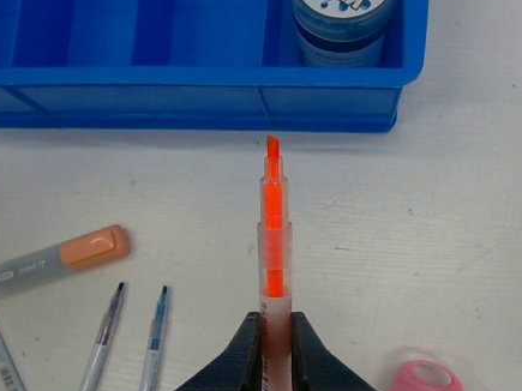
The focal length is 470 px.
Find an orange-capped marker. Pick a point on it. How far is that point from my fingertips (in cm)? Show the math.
Where the fingertips would meet: at (277, 313), depth ~ 14.9 cm
Orange-capped marker: at (54, 262), depth ~ 33.2 cm
Ahead = object depth - fingertip depth = 33.2 - 14.9 = 18.3 cm
Right of the fingertips ~ -16.0 cm
Down from the fingertips ~ -1.4 cm
Total distance = sqrt(ahead**2 + right**2 + down**2) = sqrt(18.3**2 + (-16.0)**2 + (-1.4)**2) = 24.3 cm
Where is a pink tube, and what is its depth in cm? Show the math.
Pixel: (425, 384)
Edge pixels: (390, 383), (461, 383)
Apparent size = 461 - 390 = 71 px
Physical size ~ 4.3 cm
Distance = focal length * physical size / apparent size = 470 * 4.3 / 71 = 28.5 cm
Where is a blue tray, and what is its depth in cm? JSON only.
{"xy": [129, 100], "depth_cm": 30.3}
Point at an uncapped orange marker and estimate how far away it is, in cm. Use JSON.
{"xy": [273, 214], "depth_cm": 13.0}
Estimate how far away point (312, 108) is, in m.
0.298
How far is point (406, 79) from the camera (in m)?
0.245
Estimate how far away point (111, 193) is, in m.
0.347
